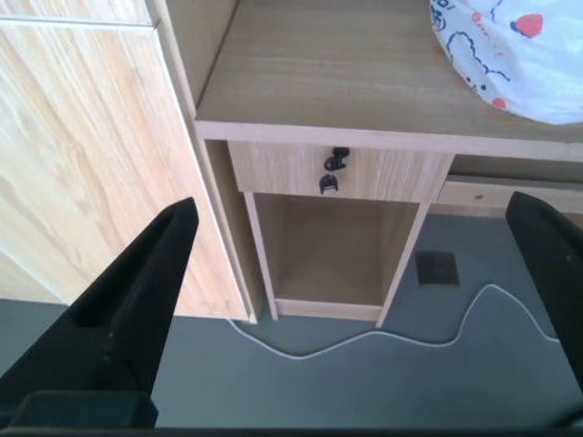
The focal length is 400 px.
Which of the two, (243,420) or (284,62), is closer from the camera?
(284,62)

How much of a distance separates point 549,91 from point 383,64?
7.98 inches

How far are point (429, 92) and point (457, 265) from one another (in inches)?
28.73

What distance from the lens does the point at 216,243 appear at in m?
0.69

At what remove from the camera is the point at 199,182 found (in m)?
0.57

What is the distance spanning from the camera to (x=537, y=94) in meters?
0.43

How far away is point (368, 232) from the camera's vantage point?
1021 millimetres

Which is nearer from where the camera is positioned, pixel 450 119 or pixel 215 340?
pixel 450 119

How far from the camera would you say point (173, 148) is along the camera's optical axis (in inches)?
20.46

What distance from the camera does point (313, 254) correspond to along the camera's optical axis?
994mm

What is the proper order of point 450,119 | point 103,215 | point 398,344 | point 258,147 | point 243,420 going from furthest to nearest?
point 398,344 → point 243,420 → point 103,215 → point 258,147 → point 450,119

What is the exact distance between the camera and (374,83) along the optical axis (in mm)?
509

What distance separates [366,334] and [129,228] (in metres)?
0.62

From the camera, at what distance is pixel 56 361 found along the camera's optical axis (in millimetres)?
76

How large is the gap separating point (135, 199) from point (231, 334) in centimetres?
51.6

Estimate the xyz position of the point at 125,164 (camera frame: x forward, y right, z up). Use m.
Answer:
(0.554, -0.222, 0.072)

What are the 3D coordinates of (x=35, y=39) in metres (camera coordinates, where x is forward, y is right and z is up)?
(0.421, -0.257, 0.180)

